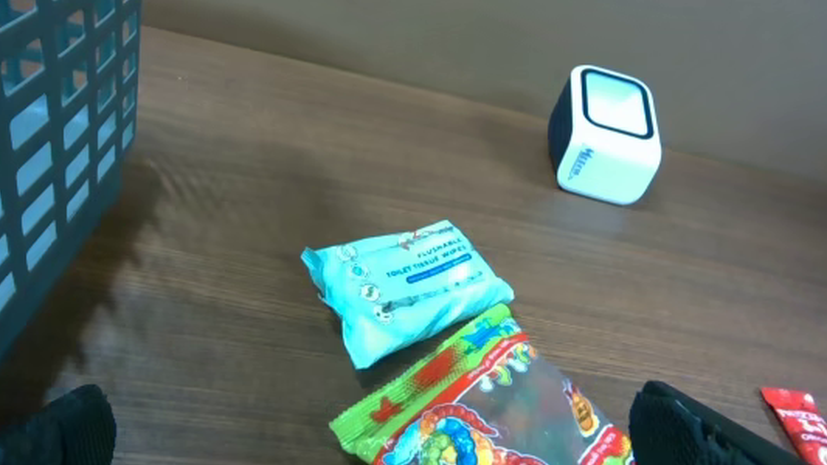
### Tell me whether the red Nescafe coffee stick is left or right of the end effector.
right

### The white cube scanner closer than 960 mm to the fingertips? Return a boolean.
true

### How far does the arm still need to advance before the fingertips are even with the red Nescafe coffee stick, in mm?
approx. 179 mm

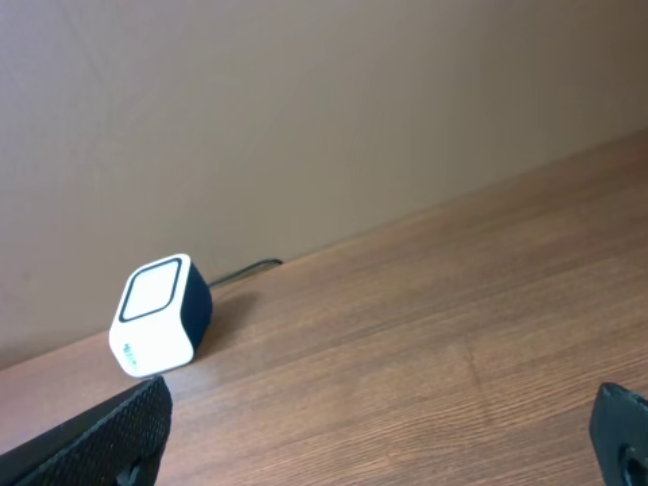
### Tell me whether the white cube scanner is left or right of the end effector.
left

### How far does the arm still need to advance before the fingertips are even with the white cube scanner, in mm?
approx. 315 mm

